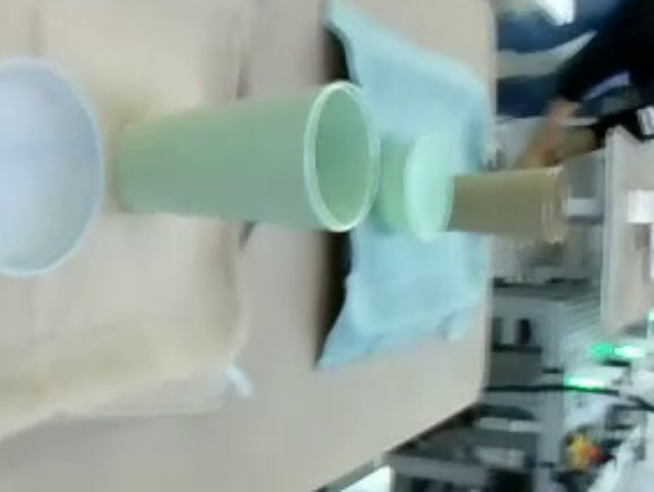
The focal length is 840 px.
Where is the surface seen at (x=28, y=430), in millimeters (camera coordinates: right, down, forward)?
(-212, 129, 563)

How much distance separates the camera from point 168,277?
0.702m

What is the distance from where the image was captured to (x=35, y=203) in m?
0.504

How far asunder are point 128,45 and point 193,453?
0.379m

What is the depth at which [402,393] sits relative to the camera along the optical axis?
1213 millimetres

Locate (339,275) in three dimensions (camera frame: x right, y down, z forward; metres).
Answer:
(0.016, 0.036, 1.041)

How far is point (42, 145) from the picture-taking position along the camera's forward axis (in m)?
0.517

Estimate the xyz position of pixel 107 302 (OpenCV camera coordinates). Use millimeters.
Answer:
(-168, 43, 628)

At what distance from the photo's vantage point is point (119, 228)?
638 mm

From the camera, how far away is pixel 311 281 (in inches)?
38.24

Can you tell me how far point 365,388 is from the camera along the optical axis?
44.23 inches

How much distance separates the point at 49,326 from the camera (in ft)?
1.833

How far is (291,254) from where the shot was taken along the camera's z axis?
918mm

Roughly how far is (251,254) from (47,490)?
33.1cm
